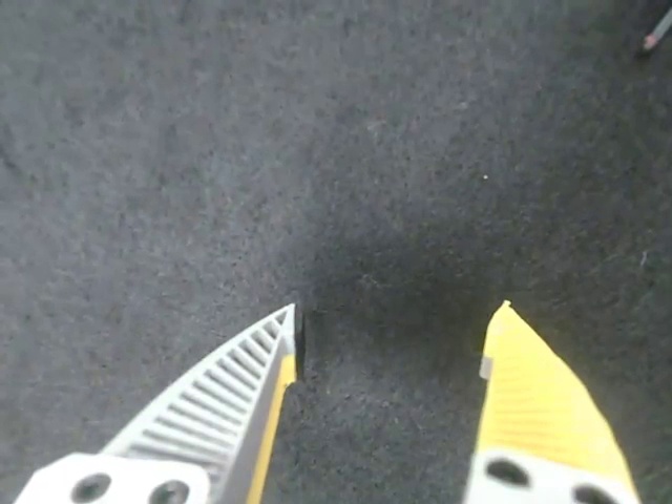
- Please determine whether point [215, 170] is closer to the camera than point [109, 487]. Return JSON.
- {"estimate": false}
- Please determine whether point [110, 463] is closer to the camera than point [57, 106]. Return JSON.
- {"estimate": true}
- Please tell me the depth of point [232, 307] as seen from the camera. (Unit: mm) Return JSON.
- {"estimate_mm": 129}
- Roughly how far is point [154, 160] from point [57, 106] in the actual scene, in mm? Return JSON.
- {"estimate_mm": 26}
